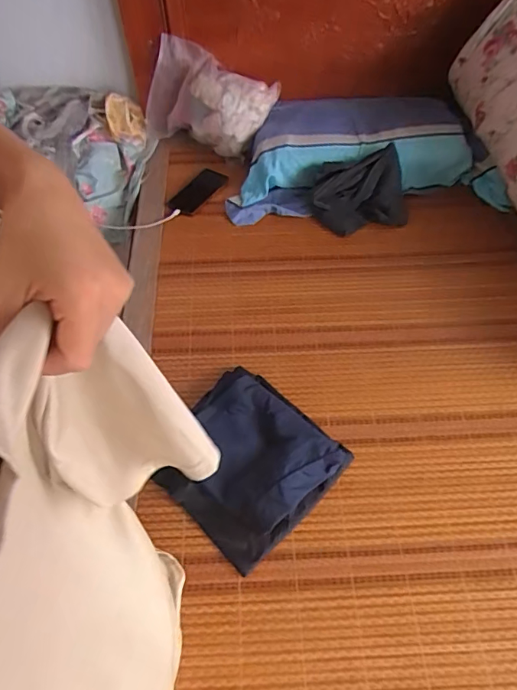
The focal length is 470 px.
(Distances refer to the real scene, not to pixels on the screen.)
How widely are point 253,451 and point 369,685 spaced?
13.50 inches

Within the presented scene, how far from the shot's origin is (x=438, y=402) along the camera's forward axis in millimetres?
848

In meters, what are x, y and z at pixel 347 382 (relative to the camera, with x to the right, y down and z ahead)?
(0.165, 0.070, 0.874)

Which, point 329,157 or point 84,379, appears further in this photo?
point 329,157

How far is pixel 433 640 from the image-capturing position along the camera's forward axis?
64.1 cm

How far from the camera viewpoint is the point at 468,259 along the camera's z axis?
3.450 feet

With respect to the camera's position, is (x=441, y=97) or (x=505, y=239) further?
(x=441, y=97)

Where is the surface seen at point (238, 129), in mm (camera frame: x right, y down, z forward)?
(-49, -540, 1186)

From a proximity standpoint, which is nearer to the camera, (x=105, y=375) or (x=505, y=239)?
(x=105, y=375)

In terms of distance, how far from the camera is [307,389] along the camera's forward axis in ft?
2.85

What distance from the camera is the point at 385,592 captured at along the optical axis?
67.5 cm

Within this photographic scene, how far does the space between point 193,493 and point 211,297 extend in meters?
0.43

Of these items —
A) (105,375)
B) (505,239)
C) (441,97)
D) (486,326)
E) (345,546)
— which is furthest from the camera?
(441,97)

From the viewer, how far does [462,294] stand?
991 mm

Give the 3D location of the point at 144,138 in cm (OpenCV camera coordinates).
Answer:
(-32.0, -58.3, 133.3)

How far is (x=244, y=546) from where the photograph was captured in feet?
2.29

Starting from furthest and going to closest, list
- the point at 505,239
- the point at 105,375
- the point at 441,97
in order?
the point at 441,97, the point at 505,239, the point at 105,375

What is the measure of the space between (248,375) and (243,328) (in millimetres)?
123

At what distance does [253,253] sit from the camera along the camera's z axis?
1071mm

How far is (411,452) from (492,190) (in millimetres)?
707

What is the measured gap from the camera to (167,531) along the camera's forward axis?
2.373 ft

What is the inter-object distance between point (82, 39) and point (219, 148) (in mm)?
444

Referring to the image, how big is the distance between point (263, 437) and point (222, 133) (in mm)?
831
